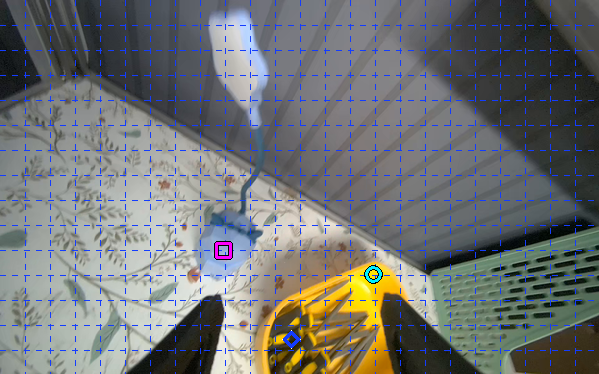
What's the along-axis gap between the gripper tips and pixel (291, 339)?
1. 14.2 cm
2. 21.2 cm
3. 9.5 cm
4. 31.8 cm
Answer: 3
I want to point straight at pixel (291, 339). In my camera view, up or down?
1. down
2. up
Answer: 1
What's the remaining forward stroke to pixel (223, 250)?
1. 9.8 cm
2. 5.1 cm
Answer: 1
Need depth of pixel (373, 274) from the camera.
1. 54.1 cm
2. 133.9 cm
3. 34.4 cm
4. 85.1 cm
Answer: 3
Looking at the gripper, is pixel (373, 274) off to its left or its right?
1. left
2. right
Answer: 2
